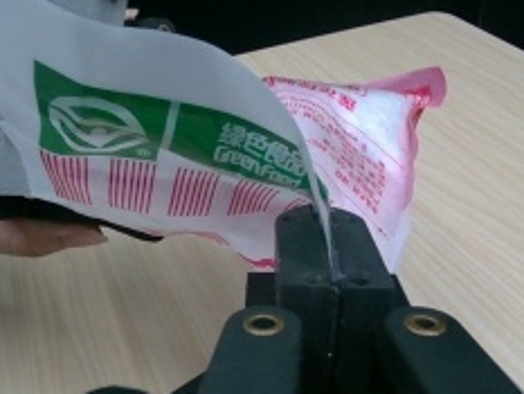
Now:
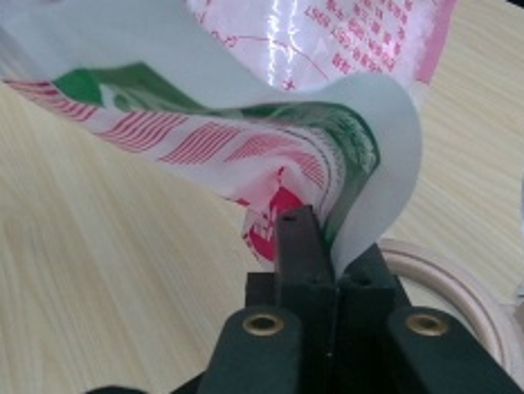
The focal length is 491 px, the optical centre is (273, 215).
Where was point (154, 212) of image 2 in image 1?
[187, 264]
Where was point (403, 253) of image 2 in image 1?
hidden
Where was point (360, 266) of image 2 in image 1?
on the gripper
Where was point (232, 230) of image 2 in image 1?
hidden
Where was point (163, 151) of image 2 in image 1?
moved
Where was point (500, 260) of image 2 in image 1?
out of view
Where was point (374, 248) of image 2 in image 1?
on the gripper
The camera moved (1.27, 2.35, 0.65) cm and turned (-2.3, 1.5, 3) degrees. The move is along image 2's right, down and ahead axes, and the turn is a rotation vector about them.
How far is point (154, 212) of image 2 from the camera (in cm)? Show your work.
In image 1: (187, 264)
Lens distortion: small
With the camera's turn undone = (187, 264) rotated by (2.3, -1.5, -3) degrees = (176, 249)
Disparity in y = 249 - 212 = 37 px
Pixels from centre = 249 - 215 = 34 px
Depth = (focal length * move down - pixels from centre * move ahead) / disparity = (491 * 2.35 - 34 * 0.65) / 37 = (1153.85 - 22.1) / 37 = 1131.75 / 37 = 30.6 cm
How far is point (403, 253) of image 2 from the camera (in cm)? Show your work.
In image 1: hidden, so can't triangulate
Depth by eye: about 16.4 cm
